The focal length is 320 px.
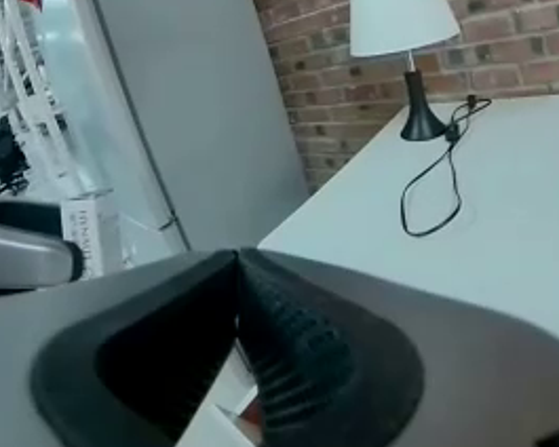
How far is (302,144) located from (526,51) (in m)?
0.768

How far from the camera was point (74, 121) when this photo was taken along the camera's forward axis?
820 mm

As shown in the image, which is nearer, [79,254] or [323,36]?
[79,254]

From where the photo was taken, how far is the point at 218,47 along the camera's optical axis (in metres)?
0.764

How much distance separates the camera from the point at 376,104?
2.870 feet

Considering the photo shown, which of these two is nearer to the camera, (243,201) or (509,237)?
(509,237)

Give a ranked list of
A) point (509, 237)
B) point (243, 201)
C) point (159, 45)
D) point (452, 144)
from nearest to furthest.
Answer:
point (509, 237), point (452, 144), point (159, 45), point (243, 201)

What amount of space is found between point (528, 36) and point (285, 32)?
0.691 metres

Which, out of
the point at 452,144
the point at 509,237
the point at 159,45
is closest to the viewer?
the point at 509,237

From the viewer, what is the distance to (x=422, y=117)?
0.616 m

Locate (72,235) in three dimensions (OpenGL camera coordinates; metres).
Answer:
(-0.115, -0.014, -0.167)

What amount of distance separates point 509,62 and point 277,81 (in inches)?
26.30

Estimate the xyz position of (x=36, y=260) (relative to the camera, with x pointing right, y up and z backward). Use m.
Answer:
(-0.127, -0.029, -0.153)

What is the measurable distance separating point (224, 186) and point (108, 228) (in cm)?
71.6

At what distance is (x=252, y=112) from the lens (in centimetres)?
90.6

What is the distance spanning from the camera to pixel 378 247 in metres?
0.428

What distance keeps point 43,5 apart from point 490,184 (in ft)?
3.515

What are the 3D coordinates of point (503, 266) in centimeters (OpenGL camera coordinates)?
(23.9, -6.1, -33.4)

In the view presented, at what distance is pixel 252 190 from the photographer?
3.173ft

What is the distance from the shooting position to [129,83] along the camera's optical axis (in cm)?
61.5

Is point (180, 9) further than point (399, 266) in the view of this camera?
Yes

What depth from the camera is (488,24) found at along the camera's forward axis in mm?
567

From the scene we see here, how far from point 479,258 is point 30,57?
1284mm
